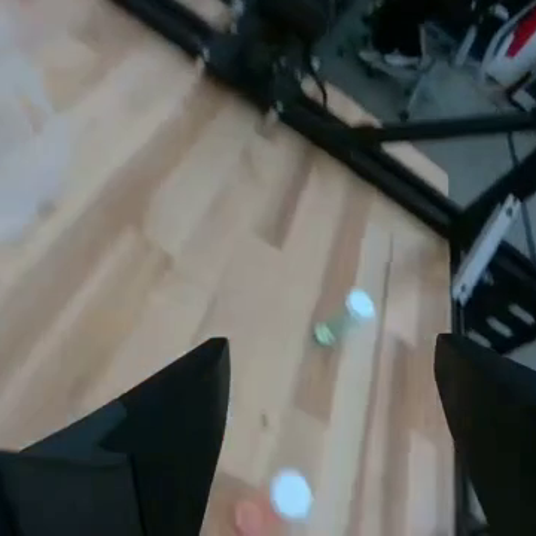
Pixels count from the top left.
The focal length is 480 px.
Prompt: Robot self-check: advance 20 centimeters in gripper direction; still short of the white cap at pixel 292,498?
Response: no

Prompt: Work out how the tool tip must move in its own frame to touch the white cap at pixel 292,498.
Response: left 0.7 centimeters, down 16.5 centimeters and forward 12.4 centimeters

